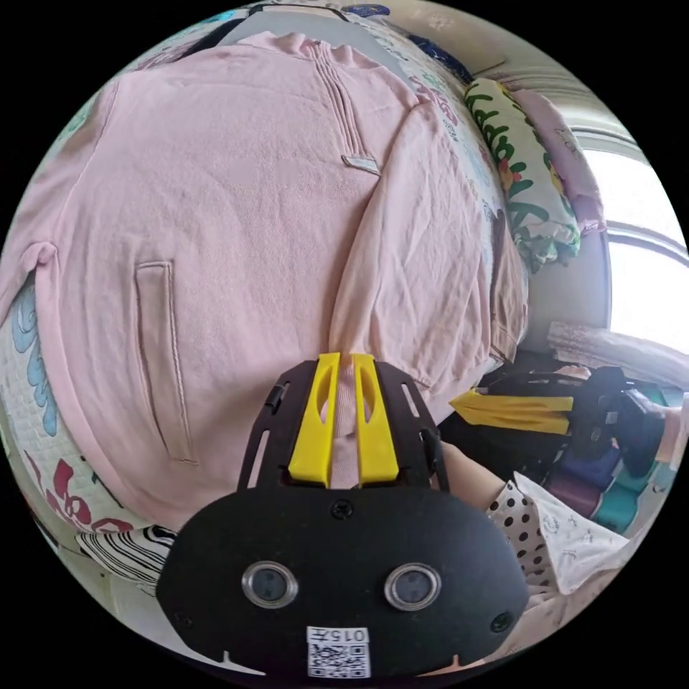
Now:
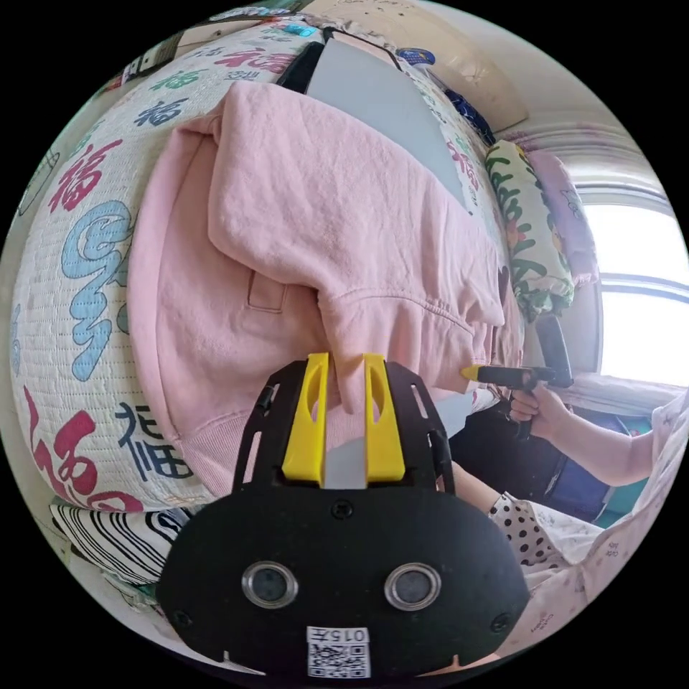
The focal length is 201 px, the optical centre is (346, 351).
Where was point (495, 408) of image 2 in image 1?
[500, 370]
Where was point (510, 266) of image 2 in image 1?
[507, 210]
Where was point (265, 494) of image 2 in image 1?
on the gripper
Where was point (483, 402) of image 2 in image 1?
[484, 369]
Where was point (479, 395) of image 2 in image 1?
[480, 361]
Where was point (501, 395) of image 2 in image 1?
[504, 358]
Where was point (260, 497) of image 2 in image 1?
on the gripper
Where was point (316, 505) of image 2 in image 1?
on the gripper
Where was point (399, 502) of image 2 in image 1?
on the gripper
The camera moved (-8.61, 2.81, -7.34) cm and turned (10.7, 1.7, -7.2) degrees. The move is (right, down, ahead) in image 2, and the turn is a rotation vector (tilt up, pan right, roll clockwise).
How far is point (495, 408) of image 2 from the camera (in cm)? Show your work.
Match in image 1: (500, 370)
Lens distortion: too large to triangulate
Depth by eye ≈ 86.1 cm
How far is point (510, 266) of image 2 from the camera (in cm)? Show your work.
Match in image 1: (507, 210)
Lens distortion: too large to triangulate
Depth by eye ≈ 76.7 cm
